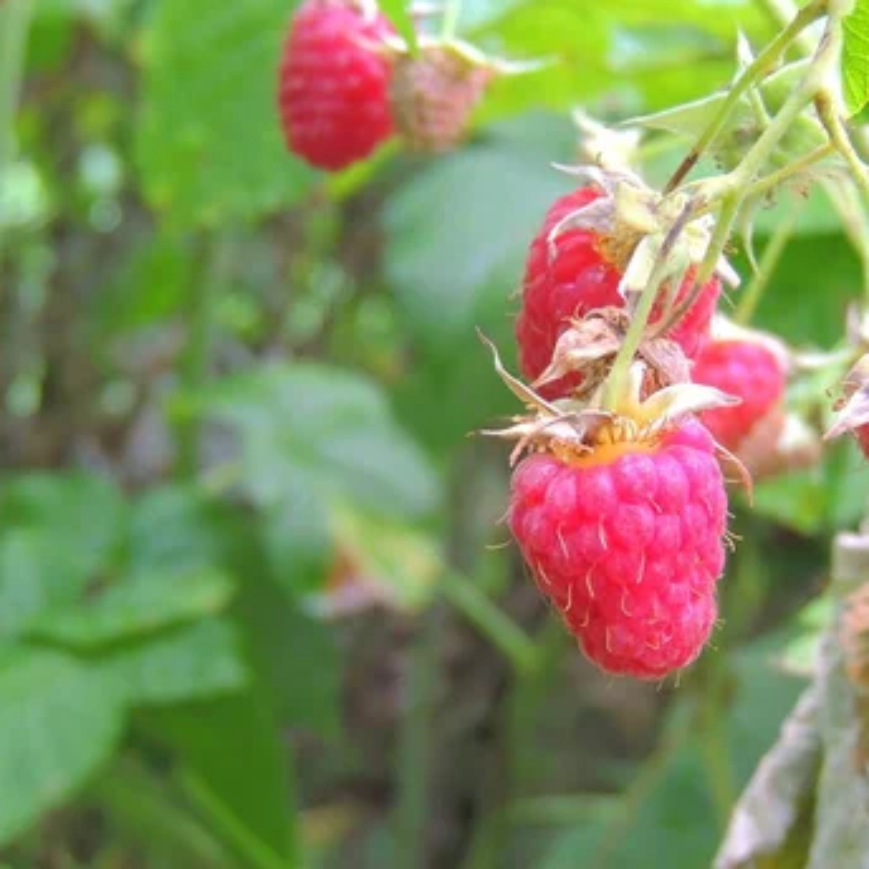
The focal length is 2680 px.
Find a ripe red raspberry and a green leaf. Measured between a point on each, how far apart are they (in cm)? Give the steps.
Ripe red raspberry: pixel (627, 544), depth ≈ 24.5 cm
Green leaf: pixel (223, 71), depth ≈ 40.5 cm
Difference in the image plane ≈ 7.7 cm
Depth difference = 40.5 - 24.5 = 16.0 cm
Total distance = sqrt(difference in the image plane^2 + depth difference^2) = sqrt(7.7^2 + 16.0^2) = 17.8 cm
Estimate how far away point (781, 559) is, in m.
0.529
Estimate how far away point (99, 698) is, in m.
0.416
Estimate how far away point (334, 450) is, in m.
0.521
